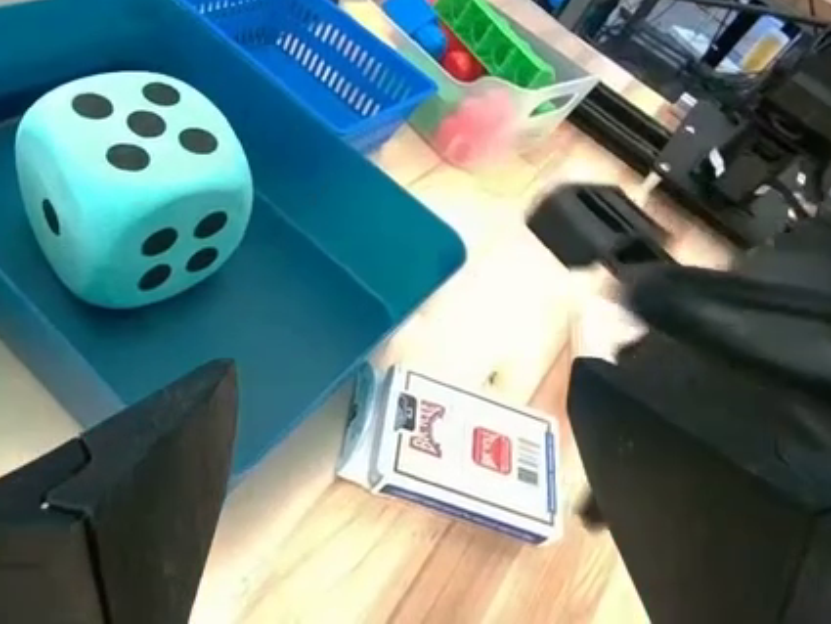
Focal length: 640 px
A gripper closing on the cyan dotted die needs an opening of about 10.0 centimeters.
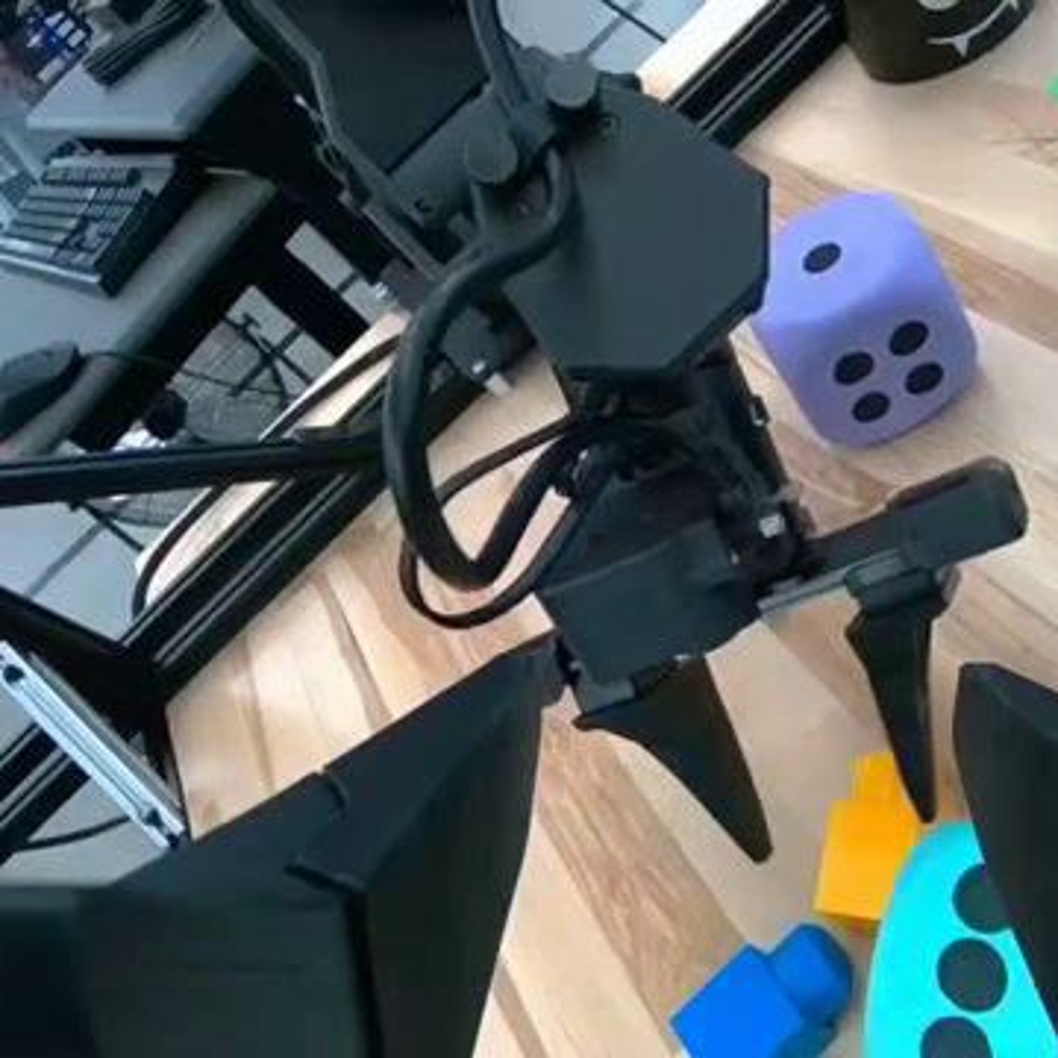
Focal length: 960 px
A gripper closing on the purple die needs an opening of about 7.7 centimeters.
